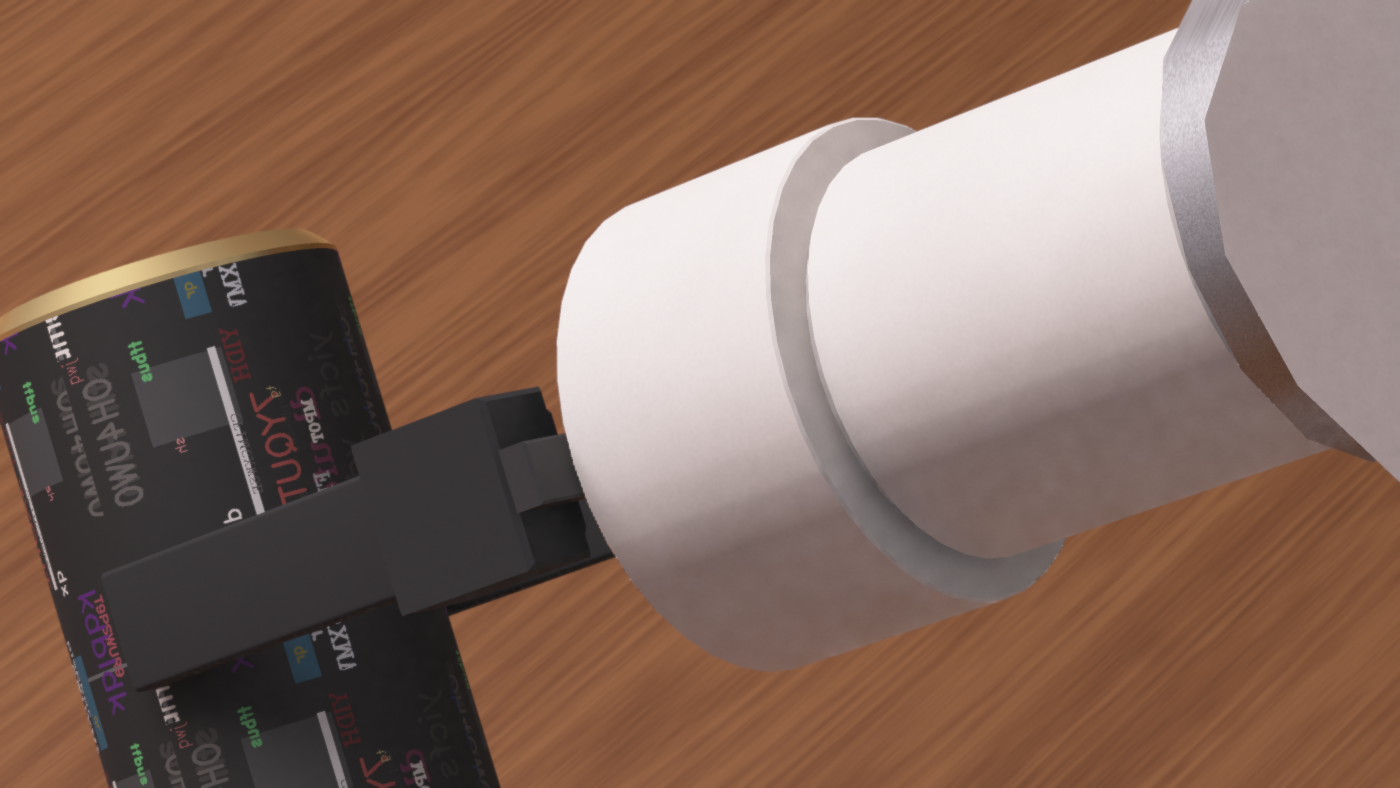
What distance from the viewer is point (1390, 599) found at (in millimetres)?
1503

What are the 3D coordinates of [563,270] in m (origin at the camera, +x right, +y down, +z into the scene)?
(-0.039, -0.036, 1.623)

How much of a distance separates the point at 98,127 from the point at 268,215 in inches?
2.76

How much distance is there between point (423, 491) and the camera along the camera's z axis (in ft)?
2.977

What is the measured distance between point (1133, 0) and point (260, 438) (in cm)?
79.6

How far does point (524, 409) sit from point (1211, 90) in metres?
0.135

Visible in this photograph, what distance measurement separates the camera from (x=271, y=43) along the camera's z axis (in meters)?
1.716

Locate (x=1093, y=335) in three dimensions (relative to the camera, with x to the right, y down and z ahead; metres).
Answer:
(0.059, -0.009, 0.850)

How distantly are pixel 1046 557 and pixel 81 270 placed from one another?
750 millimetres

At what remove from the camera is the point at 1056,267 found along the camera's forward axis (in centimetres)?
85.1

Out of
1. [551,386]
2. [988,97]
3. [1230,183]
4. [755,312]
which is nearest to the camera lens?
[1230,183]

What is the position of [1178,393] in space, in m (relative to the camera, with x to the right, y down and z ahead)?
(0.072, 0.000, 0.849)

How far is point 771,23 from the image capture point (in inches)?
67.76

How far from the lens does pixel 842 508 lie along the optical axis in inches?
34.59

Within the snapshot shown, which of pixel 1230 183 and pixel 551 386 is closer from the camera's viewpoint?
pixel 1230 183

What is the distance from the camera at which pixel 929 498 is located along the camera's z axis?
880mm

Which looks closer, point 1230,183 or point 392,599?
point 1230,183

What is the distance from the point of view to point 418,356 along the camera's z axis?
159.2 centimetres

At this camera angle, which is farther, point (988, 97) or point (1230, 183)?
point (988, 97)

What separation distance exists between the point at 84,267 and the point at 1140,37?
1.085 ft

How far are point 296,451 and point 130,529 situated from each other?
0.031m

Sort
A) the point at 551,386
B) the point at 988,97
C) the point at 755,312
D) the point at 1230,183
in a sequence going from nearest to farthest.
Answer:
1. the point at 1230,183
2. the point at 755,312
3. the point at 551,386
4. the point at 988,97

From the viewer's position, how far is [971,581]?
0.899 meters
